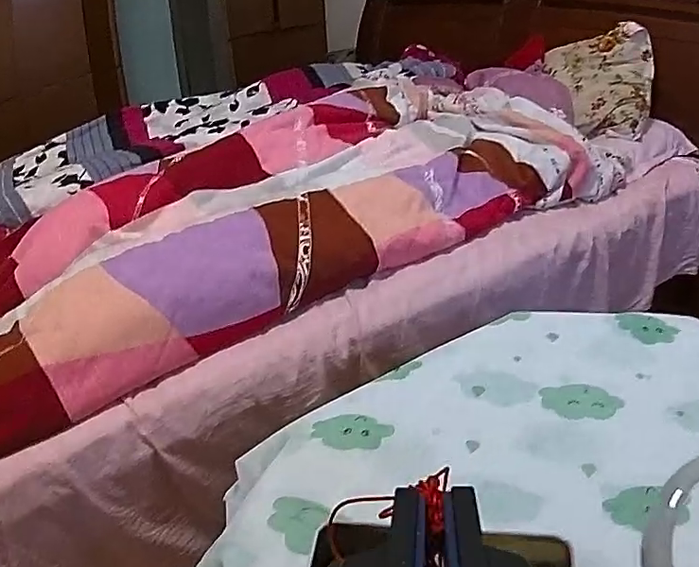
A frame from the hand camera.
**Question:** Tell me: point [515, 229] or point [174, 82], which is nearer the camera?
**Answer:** Point [515, 229], by the look of it.

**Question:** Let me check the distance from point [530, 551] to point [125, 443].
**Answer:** Estimated: 60 cm.

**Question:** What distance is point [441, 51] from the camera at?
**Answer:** The depth is 229 cm.

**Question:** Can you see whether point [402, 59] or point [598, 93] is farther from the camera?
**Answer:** That would be point [402, 59].

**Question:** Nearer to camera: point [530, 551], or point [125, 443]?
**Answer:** The nearer one is point [530, 551].

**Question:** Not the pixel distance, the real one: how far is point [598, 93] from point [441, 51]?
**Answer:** approx 95 cm

